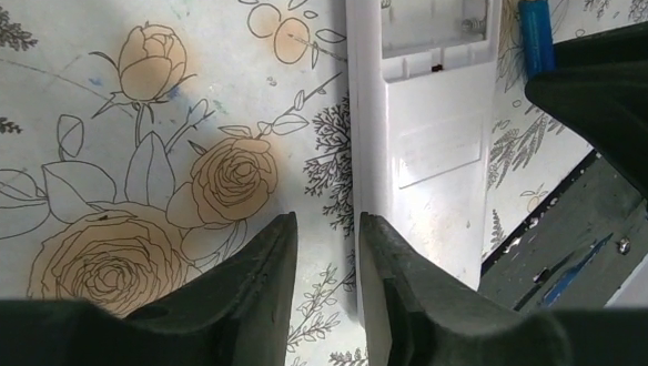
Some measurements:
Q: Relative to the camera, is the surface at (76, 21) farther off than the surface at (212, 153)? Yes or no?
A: no
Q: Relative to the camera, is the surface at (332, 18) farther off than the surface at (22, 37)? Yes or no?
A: yes
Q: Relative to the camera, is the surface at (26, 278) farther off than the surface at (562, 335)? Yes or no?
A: yes
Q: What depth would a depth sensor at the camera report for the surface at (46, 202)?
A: ~0.113 m
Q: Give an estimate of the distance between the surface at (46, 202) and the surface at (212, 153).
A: ~0.042 m
